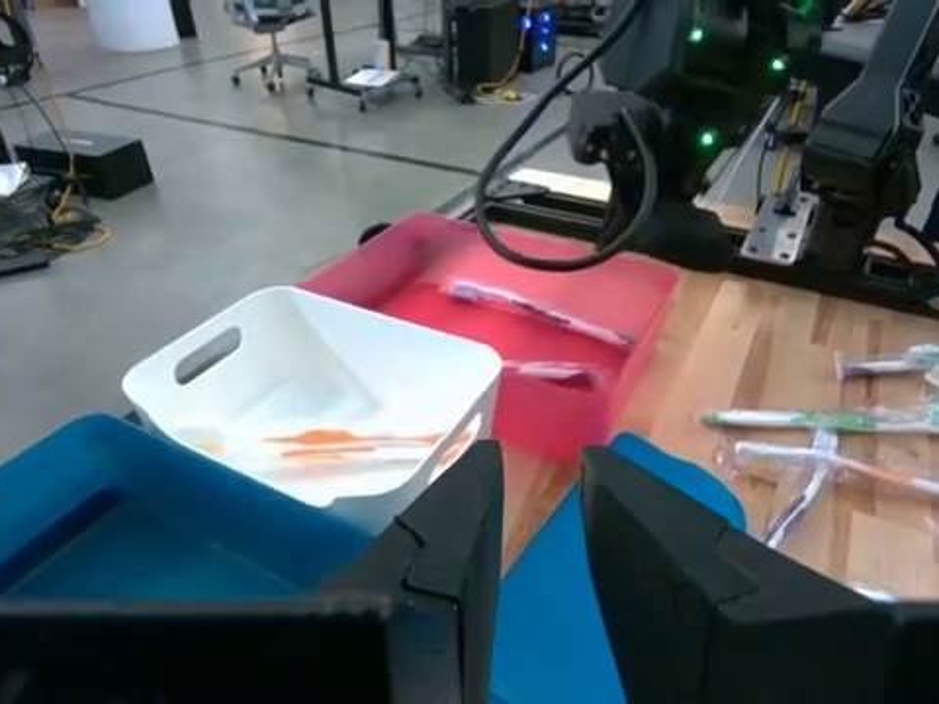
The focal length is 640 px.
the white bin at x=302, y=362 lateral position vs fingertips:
left: 0.145 m
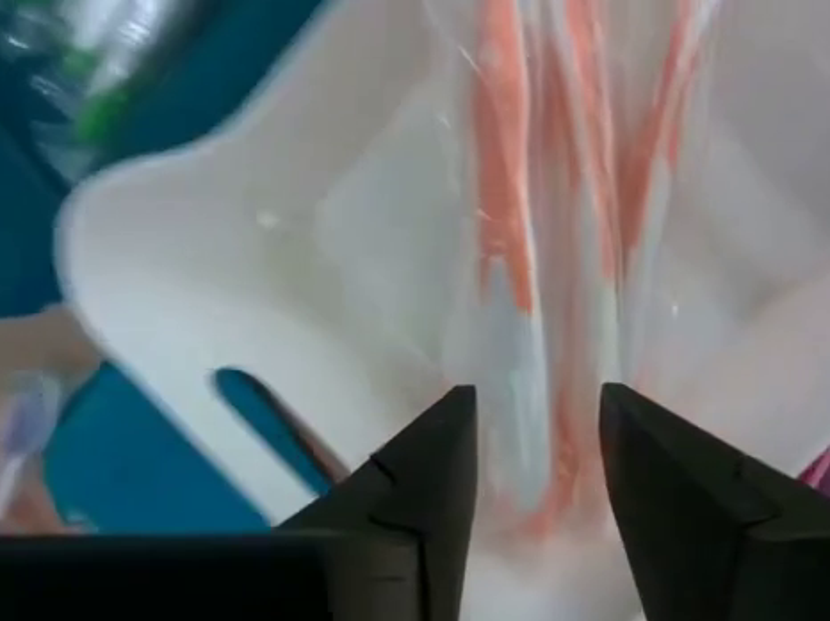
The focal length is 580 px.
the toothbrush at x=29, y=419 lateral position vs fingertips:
left: 0.182 m
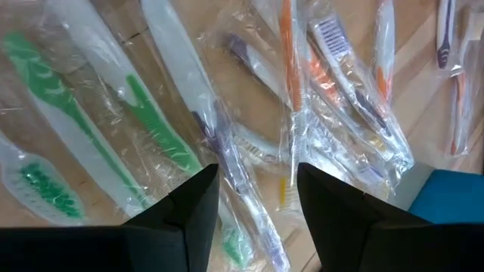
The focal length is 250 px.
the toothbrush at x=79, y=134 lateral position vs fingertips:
left: 0.072 m
